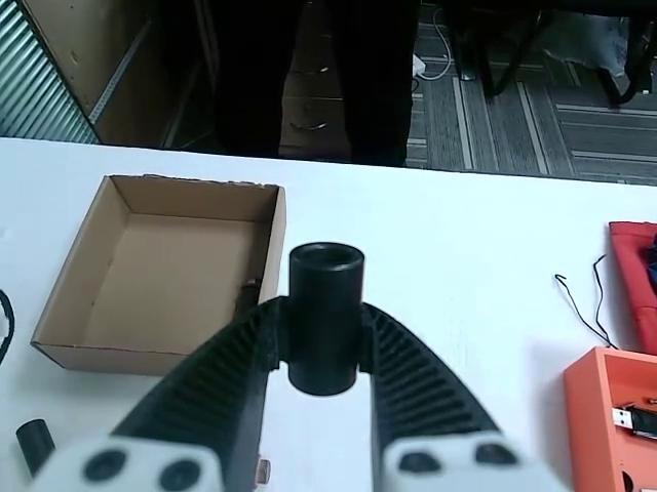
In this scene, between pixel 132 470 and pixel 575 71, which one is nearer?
pixel 132 470

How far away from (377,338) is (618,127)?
159.4 centimetres

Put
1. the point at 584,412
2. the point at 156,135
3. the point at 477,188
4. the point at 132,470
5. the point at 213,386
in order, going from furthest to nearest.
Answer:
the point at 156,135 → the point at 477,188 → the point at 584,412 → the point at 213,386 → the point at 132,470

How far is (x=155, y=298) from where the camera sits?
37.5 cm

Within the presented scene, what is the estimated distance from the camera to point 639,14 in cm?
127.6

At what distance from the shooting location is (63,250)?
402 millimetres

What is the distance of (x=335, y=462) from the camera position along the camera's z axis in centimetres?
31.3

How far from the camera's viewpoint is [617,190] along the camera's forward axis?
0.451 meters

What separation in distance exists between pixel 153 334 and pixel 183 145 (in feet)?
3.732

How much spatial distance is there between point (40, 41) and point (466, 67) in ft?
4.028

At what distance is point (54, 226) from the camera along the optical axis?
1.366ft

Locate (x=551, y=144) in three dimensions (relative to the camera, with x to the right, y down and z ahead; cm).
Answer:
(63.3, -30.4, 137.6)

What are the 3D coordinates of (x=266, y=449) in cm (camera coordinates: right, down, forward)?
(-4.9, 13.9, 31.7)

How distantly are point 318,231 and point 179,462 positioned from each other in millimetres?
347

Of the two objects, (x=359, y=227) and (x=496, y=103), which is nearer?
(x=359, y=227)

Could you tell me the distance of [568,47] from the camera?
5.277ft

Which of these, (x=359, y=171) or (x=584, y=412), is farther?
(x=359, y=171)

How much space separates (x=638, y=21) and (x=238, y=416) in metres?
2.091

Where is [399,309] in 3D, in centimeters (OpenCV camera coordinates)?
(5.0, 5.1, 37.6)

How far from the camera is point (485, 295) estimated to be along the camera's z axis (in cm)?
38.5

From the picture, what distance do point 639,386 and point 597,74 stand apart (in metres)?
1.543

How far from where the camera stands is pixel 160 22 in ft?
4.681

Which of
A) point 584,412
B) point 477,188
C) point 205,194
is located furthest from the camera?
point 477,188
